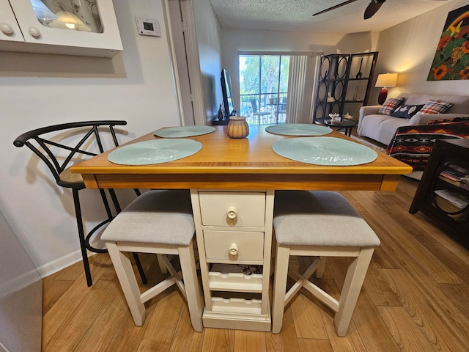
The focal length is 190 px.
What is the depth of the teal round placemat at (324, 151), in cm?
68.7
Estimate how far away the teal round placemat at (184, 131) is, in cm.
106.3
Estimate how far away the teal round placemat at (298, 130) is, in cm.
101.8
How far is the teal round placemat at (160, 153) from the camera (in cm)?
74.2
